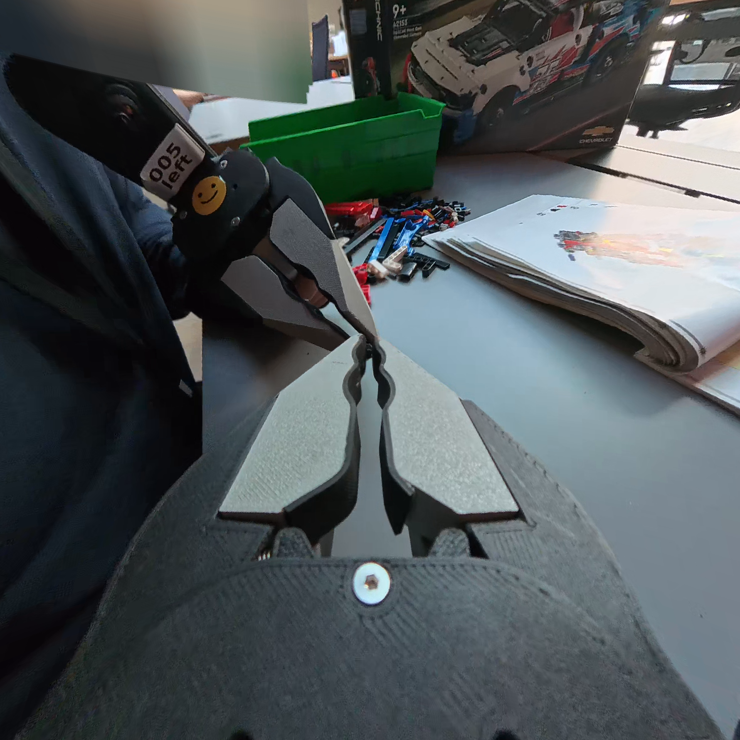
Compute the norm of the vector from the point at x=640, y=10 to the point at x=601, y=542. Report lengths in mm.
Roughly 709 millimetres.
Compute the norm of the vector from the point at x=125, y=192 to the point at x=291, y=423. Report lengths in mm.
Roughly 354 millimetres.
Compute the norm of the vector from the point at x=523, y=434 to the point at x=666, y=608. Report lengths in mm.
Roughly 91 millimetres.
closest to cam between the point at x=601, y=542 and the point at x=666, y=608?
Going with the point at x=601, y=542.
